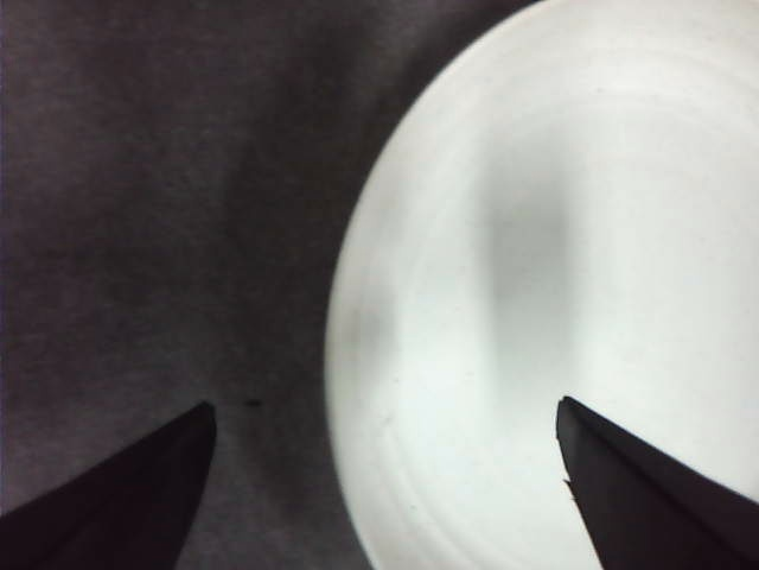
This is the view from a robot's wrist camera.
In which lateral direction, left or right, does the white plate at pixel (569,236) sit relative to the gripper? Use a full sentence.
Horizontally, the white plate at pixel (569,236) is offset from the gripper to the right.
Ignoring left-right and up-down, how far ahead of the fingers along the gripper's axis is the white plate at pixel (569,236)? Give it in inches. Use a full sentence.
Only counting the approach direction, the white plate at pixel (569,236) is forward of the fingertip plane by 2.1 in.
